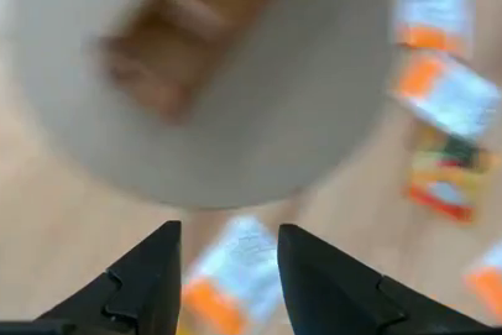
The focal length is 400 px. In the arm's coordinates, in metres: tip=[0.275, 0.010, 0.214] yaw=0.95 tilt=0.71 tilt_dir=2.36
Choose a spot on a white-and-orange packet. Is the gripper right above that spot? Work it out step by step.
White-and-orange packet: at (230, 275)
Going straight down, the gripper lands at: (178, 294)
Gap right in the image ≈ 0.040 m
Gap up in the image ≈ 0.014 m
Image right, in the arm's axes = (cos(yaw), sin(yaw)) = (cos(0.95), sin(0.95)) = (0.582, 0.813)
Image up, in the arm's axes = (-sin(yaw), cos(yaw)) = (-0.813, 0.582)
Move = gap right × image right + gap up × image up = 0.040 × (0.582, 0.813) + 0.014 × (-0.813, 0.582) = (0.012, 0.041) m
Target = tip + move = (0.275, 0.010) + (0.012, 0.041) = (0.287, 0.051) m
Length of the move = √(0.012² + 0.041²) = 0.043 m
Lined up (within 0.02 m)? 0.043 ≥ 0.02, so no
